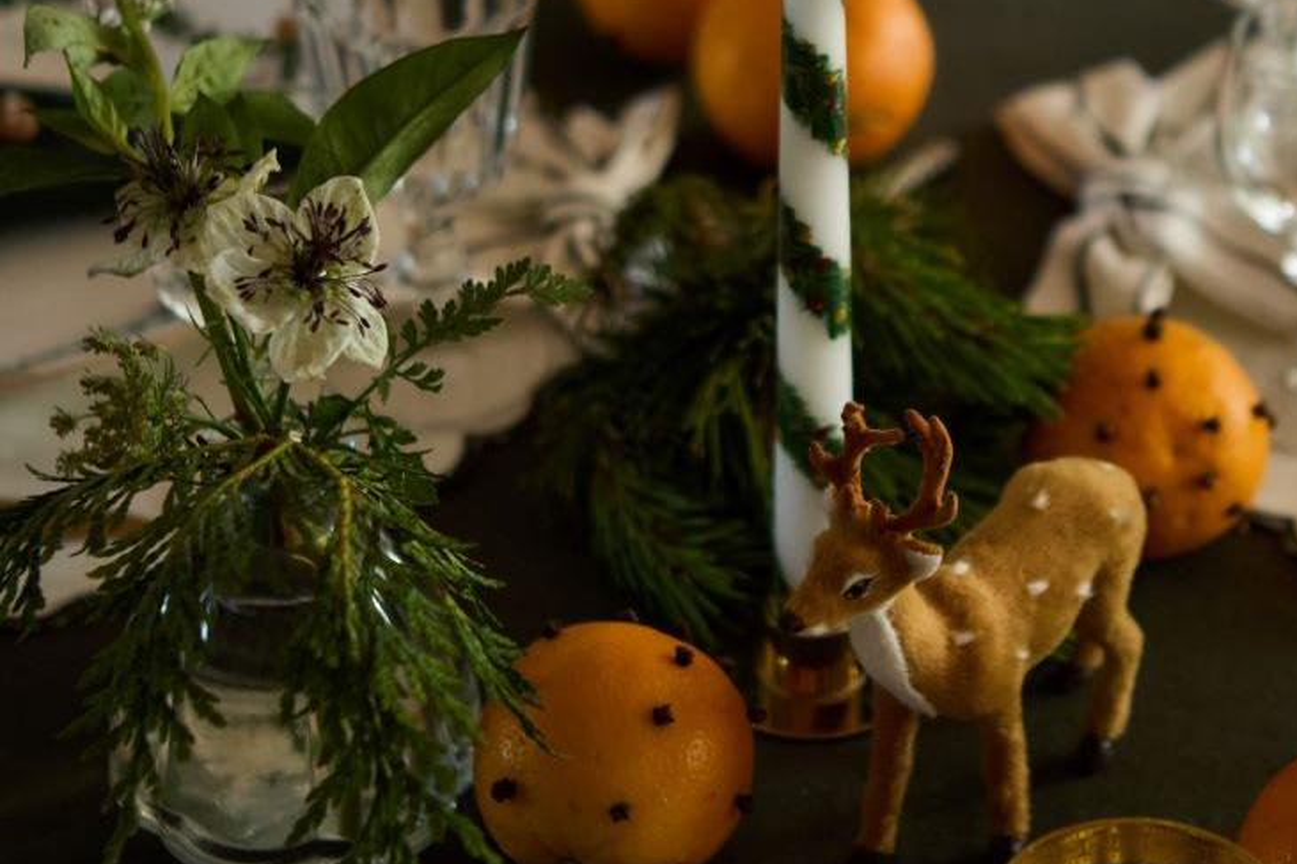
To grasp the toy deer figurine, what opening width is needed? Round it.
It's about 9 cm across.
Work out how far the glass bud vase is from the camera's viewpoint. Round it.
It's roughly 92 cm from the lens.
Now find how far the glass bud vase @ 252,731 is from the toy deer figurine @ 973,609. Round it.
Around 21 cm.
